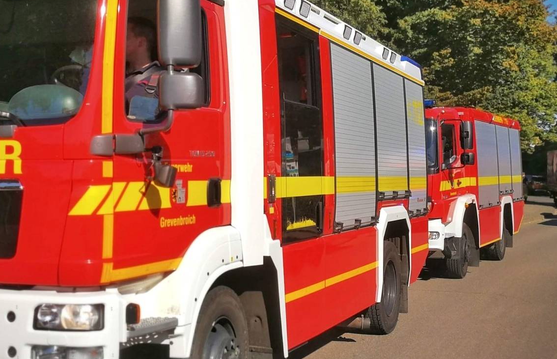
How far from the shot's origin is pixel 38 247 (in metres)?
3.66

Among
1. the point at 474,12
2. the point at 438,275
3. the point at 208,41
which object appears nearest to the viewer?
the point at 208,41

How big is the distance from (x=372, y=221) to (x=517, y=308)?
3.25 meters

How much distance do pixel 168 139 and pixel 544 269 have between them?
1111 centimetres

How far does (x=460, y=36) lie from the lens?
1382 cm

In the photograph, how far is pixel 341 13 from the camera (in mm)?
12535

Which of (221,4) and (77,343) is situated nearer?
(77,343)

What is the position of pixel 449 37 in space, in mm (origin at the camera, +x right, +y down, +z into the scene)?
(3132, -2611, 14077)

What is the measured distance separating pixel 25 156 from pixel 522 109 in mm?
27035

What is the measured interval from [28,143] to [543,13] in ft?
29.6

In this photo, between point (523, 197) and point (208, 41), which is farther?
point (523, 197)

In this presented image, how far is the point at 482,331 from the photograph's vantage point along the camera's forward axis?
8.21 m

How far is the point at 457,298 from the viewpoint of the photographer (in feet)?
34.5

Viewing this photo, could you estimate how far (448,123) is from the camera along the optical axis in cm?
1314

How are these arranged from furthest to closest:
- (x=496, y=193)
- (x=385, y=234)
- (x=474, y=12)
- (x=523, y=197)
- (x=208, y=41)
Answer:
(x=523, y=197) → (x=496, y=193) → (x=474, y=12) → (x=385, y=234) → (x=208, y=41)

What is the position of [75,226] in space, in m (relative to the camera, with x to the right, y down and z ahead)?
(-0.96, 0.22, 3.59)

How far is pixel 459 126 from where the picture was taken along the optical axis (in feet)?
43.2

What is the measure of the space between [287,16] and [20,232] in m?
2.71

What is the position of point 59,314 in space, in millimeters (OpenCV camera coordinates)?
(-1026, 630, 3586)

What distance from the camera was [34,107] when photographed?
377cm

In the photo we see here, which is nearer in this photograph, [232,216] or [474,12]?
[232,216]

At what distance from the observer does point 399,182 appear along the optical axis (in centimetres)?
836

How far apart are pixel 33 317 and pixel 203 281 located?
99 centimetres
